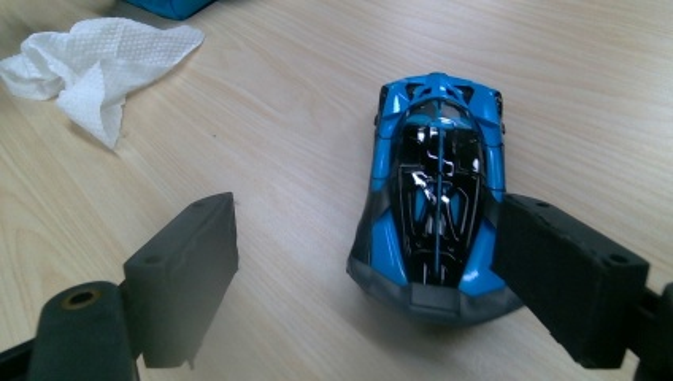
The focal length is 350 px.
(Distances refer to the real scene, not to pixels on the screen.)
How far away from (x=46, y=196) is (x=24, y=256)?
0.135 ft

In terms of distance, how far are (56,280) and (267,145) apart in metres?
0.136

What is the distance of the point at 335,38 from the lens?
27.0 centimetres

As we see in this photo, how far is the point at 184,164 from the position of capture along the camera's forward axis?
217mm

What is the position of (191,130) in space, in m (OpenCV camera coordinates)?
(-0.098, -0.040, 0.233)

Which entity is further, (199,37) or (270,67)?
(199,37)

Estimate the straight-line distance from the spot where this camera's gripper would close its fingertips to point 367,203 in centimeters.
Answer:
4.3

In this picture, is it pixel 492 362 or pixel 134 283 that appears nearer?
pixel 134 283

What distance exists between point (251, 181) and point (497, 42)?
199mm

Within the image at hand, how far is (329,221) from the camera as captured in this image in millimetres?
183

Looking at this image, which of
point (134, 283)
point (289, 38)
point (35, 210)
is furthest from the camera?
point (289, 38)

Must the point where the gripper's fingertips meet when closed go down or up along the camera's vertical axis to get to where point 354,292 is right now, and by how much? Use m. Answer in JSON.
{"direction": "down", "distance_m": 0.042}

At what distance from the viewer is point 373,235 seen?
142 millimetres

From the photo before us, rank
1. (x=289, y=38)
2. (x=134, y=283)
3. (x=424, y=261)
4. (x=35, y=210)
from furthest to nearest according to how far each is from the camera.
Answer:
(x=289, y=38), (x=35, y=210), (x=424, y=261), (x=134, y=283)

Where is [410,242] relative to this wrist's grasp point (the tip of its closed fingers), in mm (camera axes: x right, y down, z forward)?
(21, 15, 28)

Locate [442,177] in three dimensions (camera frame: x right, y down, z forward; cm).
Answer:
(4.7, -0.6, 15.1)

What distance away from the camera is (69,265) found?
187 millimetres

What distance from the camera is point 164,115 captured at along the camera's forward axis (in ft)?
0.804

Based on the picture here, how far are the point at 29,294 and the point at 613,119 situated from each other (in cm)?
33.6

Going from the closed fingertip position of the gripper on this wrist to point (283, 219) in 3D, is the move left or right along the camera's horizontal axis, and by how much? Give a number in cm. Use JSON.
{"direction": "left", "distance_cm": 3.7}

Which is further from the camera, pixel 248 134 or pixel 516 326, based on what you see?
pixel 248 134

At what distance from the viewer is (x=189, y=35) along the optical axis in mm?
287

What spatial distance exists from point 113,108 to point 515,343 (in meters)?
0.277

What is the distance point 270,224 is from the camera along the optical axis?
0.187m

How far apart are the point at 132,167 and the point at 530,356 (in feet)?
0.788

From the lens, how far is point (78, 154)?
0.766 feet

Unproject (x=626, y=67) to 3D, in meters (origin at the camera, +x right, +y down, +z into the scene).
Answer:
(0.185, -0.078, 0.218)
